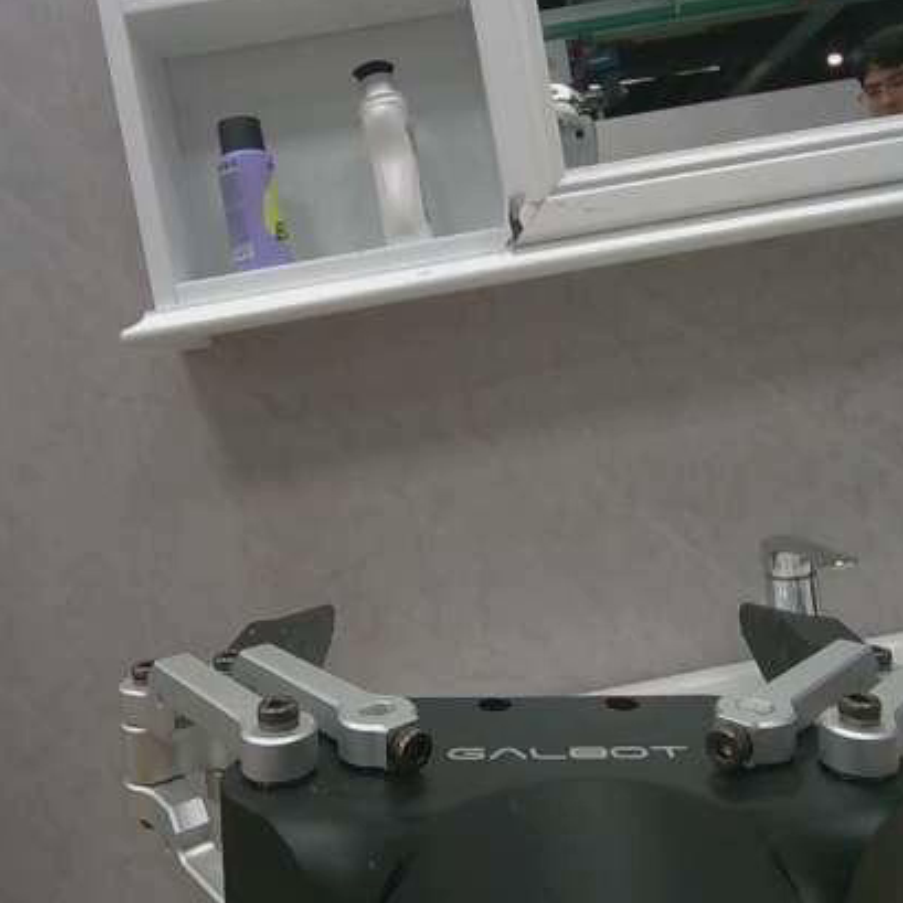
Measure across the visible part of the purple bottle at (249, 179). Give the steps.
True size ≈ 11.7 cm
Opposite edges: (239, 115), (263, 266)
Size in the image = √((263 − 239)² + (266 − 115)²) = 153 px
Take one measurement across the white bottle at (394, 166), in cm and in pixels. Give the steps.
True size ≈ 14.0 cm
Opposite edges: (374, 63), (408, 239)
Size in the image = √((408 − 374)² + (239 − 63)²) = 179 px
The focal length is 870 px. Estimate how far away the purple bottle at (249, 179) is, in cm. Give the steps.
Distance = focal length × true size / size in the image = 870 × 11.7 / 153 = 66.5 cm
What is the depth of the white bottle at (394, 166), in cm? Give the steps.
Distance = focal length × true size / size in the image = 870 × 14.0 / 179 = 68.0 cm
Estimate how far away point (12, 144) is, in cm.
74.2
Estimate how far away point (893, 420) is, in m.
0.776
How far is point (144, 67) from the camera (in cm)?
67.1
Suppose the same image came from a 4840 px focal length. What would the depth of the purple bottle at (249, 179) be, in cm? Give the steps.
Distance = focal length × true size / size in the image = 4840 × 11.7 / 153 = 370.1 cm
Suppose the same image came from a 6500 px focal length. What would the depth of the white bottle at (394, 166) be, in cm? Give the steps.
Distance = focal length × true size / size in the image = 6500 × 14.0 / 179 = 508.4 cm
